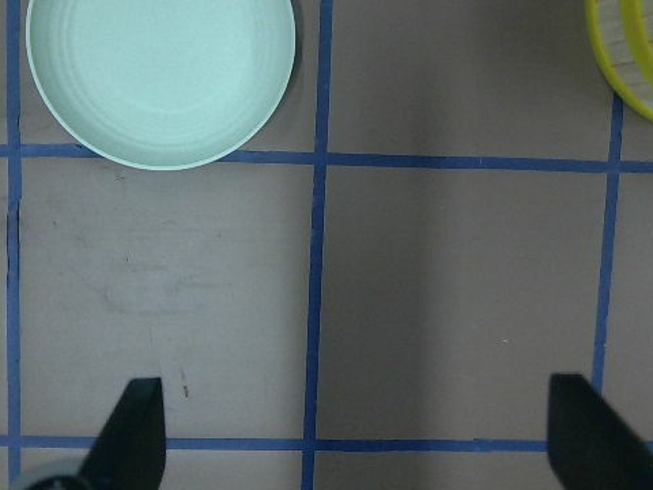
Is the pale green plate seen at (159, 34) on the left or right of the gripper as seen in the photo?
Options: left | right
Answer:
left
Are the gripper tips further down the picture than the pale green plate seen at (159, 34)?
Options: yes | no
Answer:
yes
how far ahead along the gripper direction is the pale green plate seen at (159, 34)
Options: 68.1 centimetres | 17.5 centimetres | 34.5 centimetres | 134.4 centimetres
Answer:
34.5 centimetres
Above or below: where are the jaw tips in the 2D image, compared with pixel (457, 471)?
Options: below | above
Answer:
above
